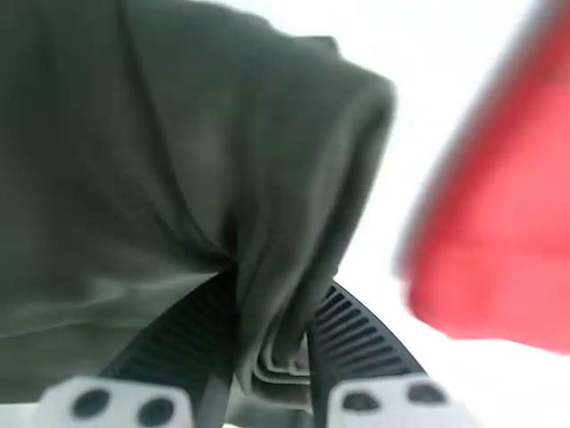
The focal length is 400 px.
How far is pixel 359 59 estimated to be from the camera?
11.1 cm

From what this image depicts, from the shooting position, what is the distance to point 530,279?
0.121 metres

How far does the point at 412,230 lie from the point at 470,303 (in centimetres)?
3.0

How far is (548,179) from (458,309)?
0.049m

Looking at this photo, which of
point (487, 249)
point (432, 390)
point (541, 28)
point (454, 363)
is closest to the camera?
point (432, 390)

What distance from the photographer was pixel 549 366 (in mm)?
170

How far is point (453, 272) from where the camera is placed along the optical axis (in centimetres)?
12.7

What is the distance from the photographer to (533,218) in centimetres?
11.3

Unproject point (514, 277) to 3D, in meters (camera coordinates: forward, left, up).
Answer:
(0.122, -0.066, -0.019)

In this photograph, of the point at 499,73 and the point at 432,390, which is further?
the point at 499,73

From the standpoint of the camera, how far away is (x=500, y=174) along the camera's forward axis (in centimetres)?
11.1

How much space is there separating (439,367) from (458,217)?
0.086 m

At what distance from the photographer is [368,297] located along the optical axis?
0.520 feet

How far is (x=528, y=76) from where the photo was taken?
0.102 meters

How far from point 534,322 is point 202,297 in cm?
10.3

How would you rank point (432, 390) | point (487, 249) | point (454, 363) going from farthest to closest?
point (454, 363) → point (487, 249) → point (432, 390)

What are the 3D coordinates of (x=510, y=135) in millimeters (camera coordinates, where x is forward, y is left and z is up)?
(107, -57, 21)

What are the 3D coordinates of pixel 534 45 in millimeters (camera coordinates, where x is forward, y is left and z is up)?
(102, -61, 43)

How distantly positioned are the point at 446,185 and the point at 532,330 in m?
0.054

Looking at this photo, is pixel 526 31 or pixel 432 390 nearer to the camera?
pixel 432 390

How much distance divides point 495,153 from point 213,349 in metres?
0.090

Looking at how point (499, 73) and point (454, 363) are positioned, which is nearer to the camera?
point (499, 73)

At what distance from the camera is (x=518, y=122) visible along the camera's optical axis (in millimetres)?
105
